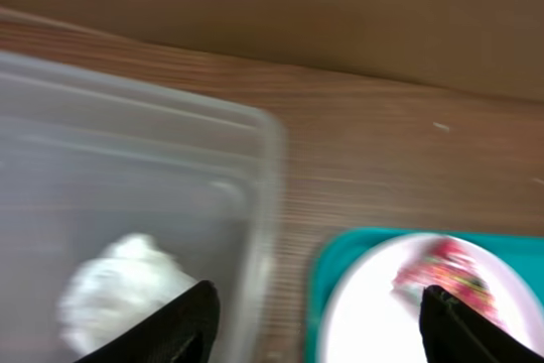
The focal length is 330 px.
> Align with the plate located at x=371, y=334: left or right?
Right
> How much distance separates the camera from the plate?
25.9 centimetres
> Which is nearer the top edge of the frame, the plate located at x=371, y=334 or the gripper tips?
The gripper tips
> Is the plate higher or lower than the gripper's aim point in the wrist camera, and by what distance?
Down: 15.0 centimetres
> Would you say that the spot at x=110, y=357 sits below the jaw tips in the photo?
Yes
